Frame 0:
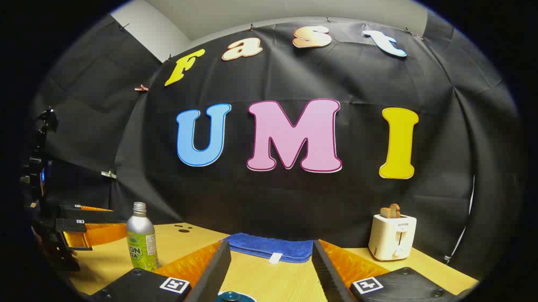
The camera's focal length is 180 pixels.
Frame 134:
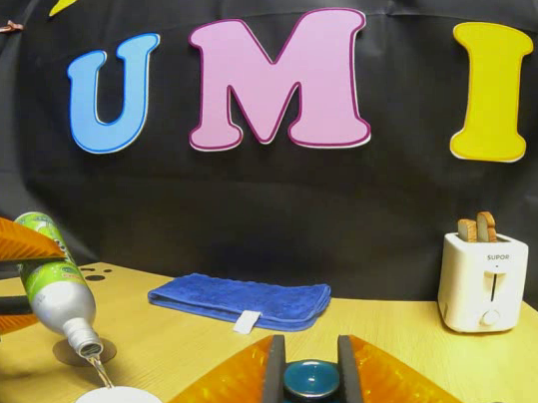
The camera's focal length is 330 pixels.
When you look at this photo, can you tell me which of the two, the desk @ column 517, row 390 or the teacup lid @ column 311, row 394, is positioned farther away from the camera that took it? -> the desk
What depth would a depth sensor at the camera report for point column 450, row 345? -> 16.0 inches
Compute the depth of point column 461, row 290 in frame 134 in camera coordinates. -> 16.8 inches
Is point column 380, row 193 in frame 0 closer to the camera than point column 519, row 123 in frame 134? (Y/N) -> N
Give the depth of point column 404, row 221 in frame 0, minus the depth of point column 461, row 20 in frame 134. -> -4.4 inches
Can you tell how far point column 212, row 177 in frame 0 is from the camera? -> 33.2 inches
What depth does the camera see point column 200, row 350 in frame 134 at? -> 18.5 inches
